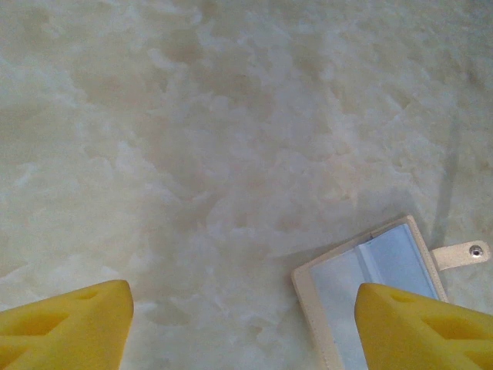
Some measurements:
**How far is the card holder seen at [390, 256] displaced sideways from the gripper fingers? A rough figure will do. Don't use digits.**
right: fourteen centimetres

**What is the projected distance from the fingertips to the card holder seen at [390, 256] along the approach direction? A rough figure will do. Don't use digits.**
fifteen centimetres

